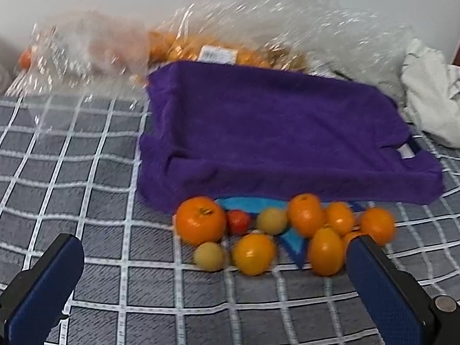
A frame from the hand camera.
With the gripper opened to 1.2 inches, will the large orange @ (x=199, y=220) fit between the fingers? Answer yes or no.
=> No
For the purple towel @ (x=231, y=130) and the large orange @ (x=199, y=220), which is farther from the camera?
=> The purple towel lies farther out.
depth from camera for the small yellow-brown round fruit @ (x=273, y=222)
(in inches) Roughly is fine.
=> Looks like 10 inches.
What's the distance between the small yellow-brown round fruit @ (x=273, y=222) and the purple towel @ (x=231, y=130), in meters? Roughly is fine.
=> 0.14 meters
